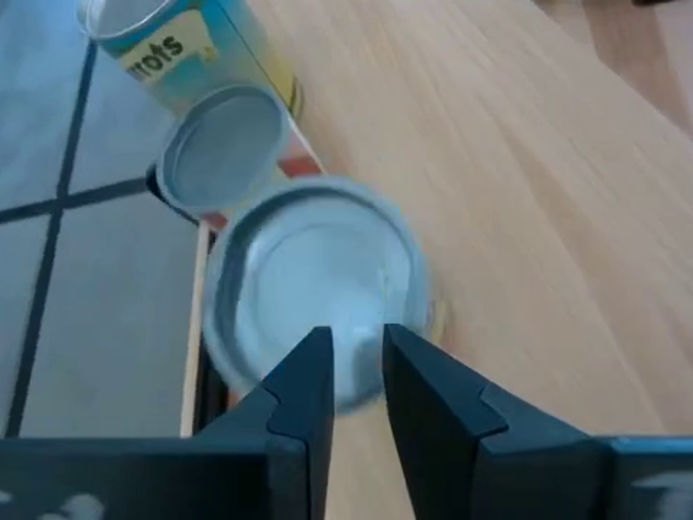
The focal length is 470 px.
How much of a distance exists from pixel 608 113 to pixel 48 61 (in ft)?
9.122

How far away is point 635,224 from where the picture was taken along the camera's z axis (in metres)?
0.184

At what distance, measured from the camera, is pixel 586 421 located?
167 mm

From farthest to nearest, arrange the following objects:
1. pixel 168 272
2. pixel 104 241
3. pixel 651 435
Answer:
pixel 104 241 > pixel 168 272 > pixel 651 435

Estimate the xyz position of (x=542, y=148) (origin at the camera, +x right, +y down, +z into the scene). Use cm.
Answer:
(8.3, -4.8, 20.6)

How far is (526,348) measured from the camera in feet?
0.593

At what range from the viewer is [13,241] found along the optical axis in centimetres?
186.5

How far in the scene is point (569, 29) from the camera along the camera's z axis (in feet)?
1.263

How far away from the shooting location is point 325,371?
81mm

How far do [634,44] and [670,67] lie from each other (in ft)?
0.105

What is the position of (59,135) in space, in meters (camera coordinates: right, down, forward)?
(-1.291, -0.562, 2.007)

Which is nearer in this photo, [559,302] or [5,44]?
[559,302]

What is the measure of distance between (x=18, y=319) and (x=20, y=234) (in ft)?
1.286

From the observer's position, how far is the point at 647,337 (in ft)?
0.557

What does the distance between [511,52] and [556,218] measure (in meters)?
0.088

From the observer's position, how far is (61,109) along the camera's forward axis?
207.3 centimetres

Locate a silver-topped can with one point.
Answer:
(315, 282)

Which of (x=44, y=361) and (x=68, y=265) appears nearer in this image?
(x=44, y=361)
